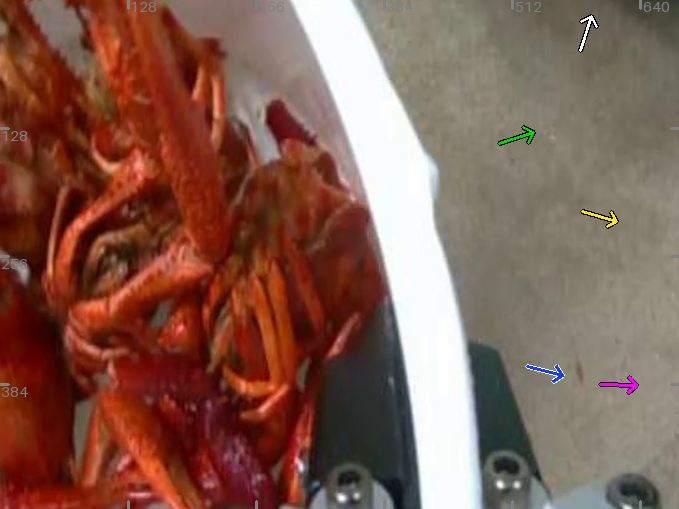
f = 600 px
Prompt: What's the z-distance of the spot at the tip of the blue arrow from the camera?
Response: 0.655 m

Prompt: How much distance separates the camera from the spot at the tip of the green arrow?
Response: 0.687 m

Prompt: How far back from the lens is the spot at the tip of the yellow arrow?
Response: 0.644 m

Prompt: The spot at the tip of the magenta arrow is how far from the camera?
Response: 0.624 m

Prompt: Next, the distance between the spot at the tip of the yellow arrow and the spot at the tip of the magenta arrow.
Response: 0.133 m

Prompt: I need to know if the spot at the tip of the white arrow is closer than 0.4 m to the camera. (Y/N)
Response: N

